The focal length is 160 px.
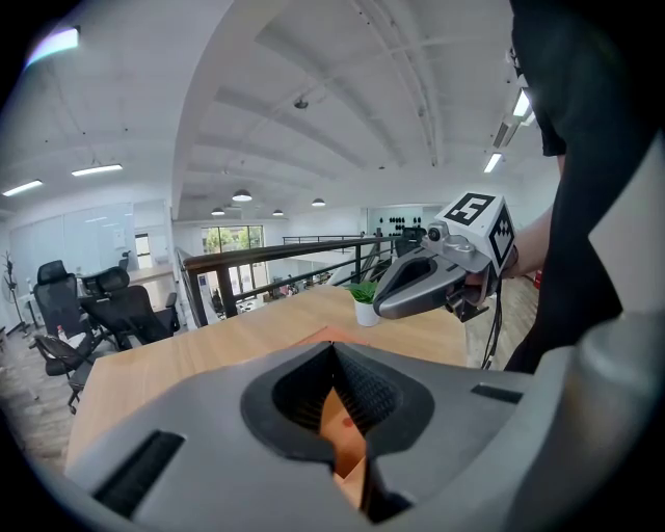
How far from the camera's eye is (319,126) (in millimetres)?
3095

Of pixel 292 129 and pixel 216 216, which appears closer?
pixel 292 129

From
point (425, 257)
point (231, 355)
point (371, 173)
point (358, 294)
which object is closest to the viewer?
point (425, 257)

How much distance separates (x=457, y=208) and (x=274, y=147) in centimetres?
514.7

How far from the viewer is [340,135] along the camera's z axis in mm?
3494

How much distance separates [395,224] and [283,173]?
4922 mm

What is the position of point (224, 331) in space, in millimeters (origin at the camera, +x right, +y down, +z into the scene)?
(-406, 248, 495)

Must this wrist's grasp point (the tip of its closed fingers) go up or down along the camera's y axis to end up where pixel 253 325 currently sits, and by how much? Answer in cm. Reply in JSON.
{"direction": "down", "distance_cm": 18.0}

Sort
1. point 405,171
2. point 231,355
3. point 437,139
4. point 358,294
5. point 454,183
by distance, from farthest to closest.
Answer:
point 405,171 → point 454,183 → point 437,139 → point 358,294 → point 231,355

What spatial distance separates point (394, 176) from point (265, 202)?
545.1cm

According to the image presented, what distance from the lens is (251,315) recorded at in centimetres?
63.0

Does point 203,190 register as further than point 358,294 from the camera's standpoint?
Yes

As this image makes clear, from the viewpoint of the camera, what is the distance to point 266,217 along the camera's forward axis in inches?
251.45

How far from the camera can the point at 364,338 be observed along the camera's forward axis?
48.6 centimetres

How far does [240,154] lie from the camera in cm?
354.1

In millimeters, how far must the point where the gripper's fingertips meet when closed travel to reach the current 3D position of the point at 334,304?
643

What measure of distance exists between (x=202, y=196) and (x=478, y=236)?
7.67 metres

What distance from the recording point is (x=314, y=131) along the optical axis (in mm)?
3270

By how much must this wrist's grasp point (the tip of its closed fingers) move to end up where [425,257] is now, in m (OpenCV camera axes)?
(0.113, -0.065, 0.078)

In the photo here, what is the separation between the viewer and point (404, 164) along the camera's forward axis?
16.088ft

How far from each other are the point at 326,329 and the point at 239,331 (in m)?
0.34

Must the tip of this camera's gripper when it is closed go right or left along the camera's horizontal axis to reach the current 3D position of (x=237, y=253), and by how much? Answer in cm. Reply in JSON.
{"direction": "left", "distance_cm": 49.8}

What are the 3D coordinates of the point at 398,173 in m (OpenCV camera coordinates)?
(2.446, -3.500, 5.130)

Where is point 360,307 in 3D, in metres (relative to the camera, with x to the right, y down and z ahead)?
(0.096, 0.147, 0.548)

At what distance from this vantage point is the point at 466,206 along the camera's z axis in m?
0.15

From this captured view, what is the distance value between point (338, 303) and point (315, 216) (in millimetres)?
6565

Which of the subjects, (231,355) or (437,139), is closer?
(231,355)
